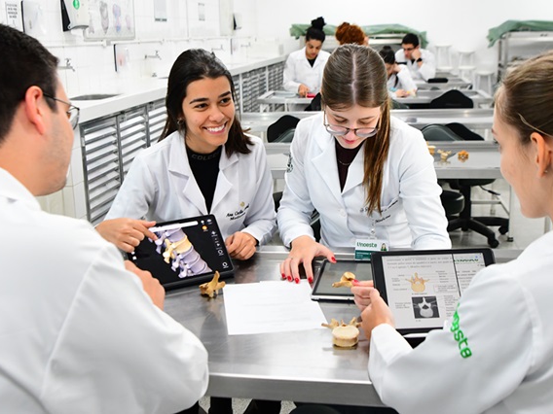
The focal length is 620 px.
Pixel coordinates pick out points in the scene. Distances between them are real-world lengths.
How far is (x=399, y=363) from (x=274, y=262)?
0.80 m

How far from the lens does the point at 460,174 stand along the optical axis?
3.28m

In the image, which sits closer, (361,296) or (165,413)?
(165,413)

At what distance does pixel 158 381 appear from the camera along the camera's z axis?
1058 millimetres

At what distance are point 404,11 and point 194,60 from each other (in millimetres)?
9140

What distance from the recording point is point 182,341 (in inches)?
43.9

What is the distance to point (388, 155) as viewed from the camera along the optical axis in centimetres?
209

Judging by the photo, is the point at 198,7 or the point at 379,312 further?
the point at 198,7

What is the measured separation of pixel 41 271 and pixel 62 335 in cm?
10

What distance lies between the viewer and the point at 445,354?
1055 mm

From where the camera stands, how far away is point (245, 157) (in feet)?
7.61

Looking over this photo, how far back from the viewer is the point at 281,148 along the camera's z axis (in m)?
3.74

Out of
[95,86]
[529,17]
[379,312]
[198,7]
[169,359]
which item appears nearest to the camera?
[169,359]

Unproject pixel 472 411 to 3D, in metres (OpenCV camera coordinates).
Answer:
(0.33, 0.34, 1.05)

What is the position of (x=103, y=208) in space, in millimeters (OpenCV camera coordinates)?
(-937, 8, 3394)

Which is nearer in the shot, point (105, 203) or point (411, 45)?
point (105, 203)

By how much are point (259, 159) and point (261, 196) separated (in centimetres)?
14

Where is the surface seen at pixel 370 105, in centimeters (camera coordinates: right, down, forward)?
(30, -32, 198)

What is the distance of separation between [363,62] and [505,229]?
306 centimetres

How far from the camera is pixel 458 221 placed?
4.59 metres

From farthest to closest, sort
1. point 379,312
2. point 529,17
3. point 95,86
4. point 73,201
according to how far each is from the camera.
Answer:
point 529,17 → point 95,86 → point 73,201 → point 379,312

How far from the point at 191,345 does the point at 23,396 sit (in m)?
0.30

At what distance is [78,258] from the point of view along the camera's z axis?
3.02 feet
